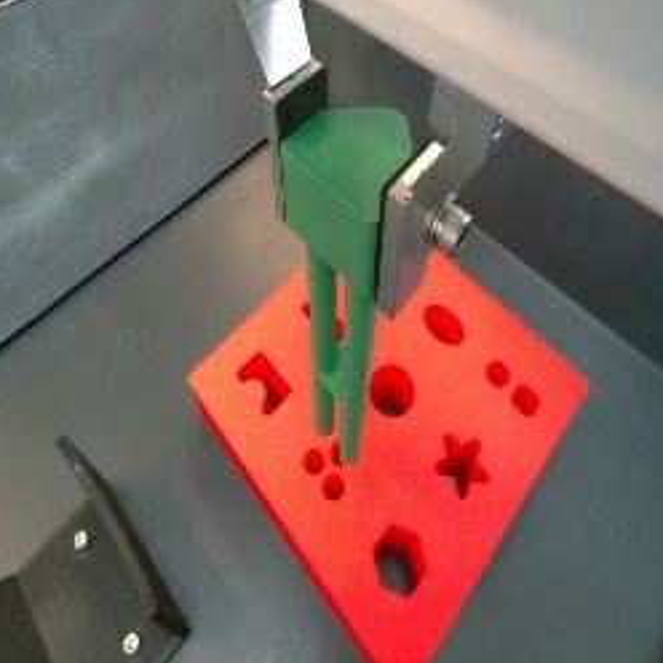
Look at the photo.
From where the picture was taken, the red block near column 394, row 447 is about 30.5 cm away.
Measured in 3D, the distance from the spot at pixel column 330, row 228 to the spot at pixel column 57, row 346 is 37.8 cm.
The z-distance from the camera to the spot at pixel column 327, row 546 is 27.5 cm.
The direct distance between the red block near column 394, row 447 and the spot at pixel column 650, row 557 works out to 21.0 cm.
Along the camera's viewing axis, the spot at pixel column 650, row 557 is 32.2 cm out.
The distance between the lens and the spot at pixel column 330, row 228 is 13.3 cm.
